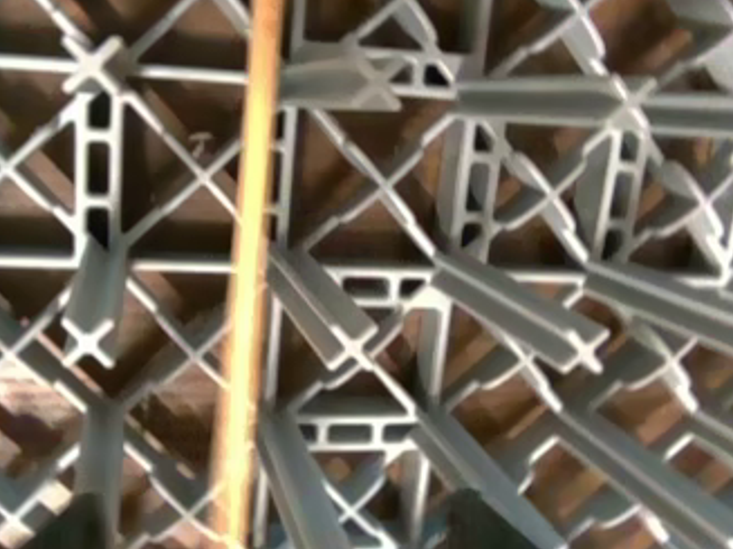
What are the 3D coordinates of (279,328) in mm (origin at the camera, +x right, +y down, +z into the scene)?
(-28, 17, 226)

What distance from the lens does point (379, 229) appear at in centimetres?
23.6

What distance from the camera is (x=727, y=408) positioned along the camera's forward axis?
0.287 m

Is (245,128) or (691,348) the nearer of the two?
(245,128)

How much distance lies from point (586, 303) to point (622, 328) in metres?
0.019

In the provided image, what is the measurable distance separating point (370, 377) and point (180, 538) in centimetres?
8.9

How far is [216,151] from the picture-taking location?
0.697 ft

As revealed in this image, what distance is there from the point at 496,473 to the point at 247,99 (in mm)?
126

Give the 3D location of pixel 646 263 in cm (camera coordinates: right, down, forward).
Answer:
(9.5, -0.4, 26.7)

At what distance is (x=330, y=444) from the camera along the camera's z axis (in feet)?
0.787

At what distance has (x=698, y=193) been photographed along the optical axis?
9.75 inches

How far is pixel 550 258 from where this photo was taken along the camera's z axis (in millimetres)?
256

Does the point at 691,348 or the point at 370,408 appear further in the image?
the point at 691,348

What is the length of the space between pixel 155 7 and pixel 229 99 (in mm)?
34

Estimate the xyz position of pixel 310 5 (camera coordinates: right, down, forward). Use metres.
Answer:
(-0.017, -0.079, 0.214)

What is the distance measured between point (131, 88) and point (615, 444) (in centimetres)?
18.6

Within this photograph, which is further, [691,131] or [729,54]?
[729,54]

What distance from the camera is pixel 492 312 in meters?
0.200

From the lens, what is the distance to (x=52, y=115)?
198 millimetres

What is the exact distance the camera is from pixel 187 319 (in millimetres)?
227

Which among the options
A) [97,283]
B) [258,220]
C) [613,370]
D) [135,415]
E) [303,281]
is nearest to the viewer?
[97,283]

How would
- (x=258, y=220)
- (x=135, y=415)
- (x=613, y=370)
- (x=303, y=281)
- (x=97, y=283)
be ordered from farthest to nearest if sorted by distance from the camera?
(x=613, y=370)
(x=135, y=415)
(x=258, y=220)
(x=303, y=281)
(x=97, y=283)

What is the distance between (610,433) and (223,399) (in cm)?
12.9
